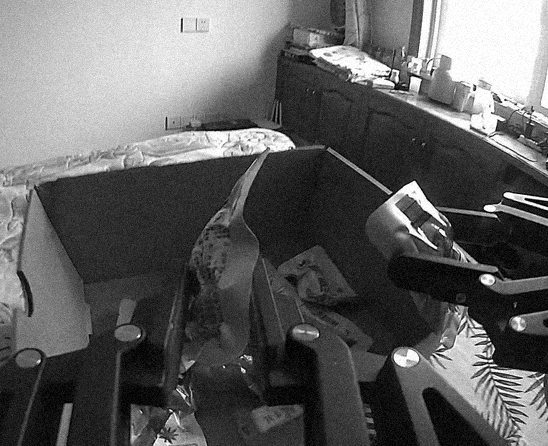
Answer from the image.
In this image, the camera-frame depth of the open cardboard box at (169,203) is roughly one foot.
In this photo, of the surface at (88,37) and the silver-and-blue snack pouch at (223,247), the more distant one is the surface at (88,37).
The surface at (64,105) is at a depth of five feet.
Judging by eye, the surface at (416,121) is four feet from the camera.
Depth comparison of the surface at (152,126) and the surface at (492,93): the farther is the surface at (152,126).
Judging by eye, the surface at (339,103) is five feet from the camera.
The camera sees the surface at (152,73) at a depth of five feet.
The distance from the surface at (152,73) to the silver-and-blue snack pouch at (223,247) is six feet.
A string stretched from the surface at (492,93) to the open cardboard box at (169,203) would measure five feet.
